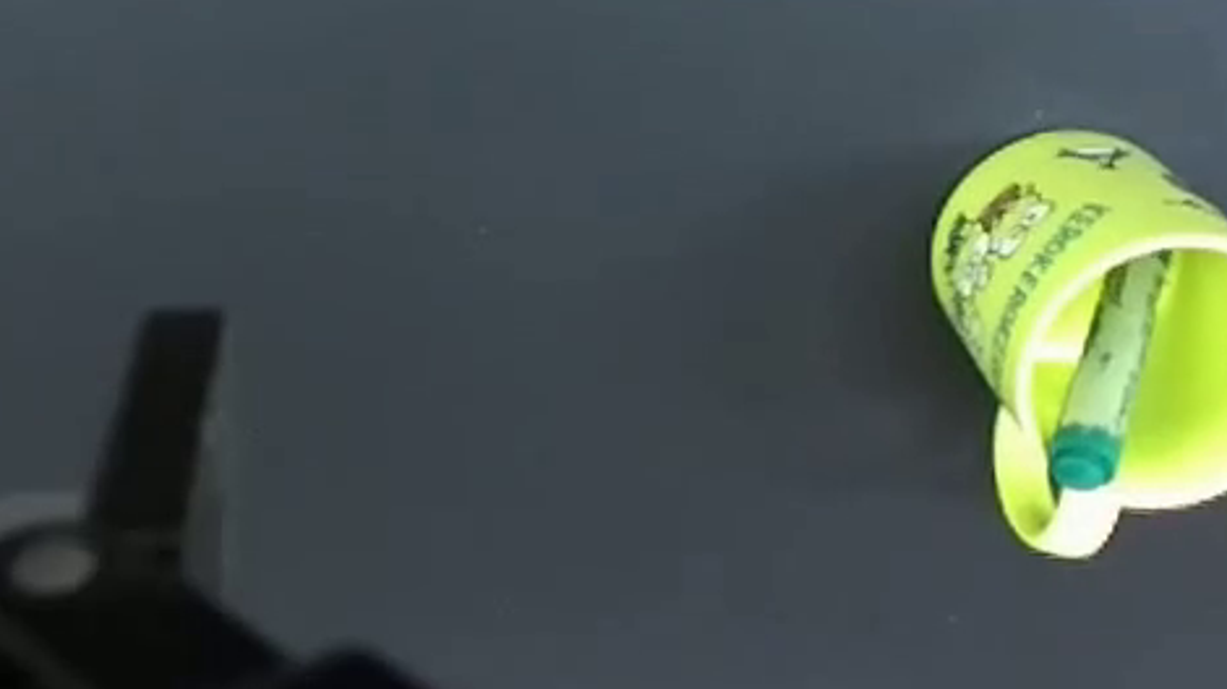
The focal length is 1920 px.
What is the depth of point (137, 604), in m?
0.113
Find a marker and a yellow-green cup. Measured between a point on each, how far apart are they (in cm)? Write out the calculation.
Marker: at (1089, 431), depth ≈ 54.1 cm
Yellow-green cup: at (1069, 210), depth ≈ 57.0 cm
Offset in the image plane ≈ 6.2 cm
Depth offset = 57.0 - 54.1 = 2.9 cm
Distance = √(offset in the image plane² + depth offset²) = √(6.2² + 2.9²) = 6.8 cm
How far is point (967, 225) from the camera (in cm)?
60.9
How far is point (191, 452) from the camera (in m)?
0.133
